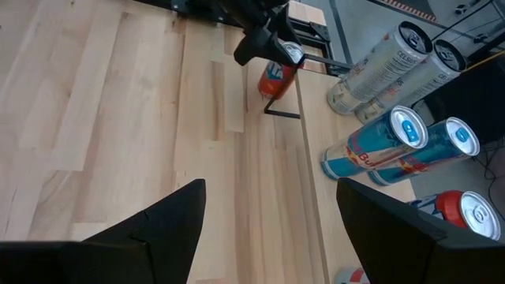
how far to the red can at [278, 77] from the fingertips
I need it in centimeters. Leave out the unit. 43.1
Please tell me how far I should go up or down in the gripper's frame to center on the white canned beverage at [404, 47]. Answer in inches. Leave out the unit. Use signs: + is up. 2.2
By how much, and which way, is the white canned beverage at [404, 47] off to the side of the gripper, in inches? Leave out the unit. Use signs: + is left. -7.2
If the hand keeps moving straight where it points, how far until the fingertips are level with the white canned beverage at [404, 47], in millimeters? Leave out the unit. 244
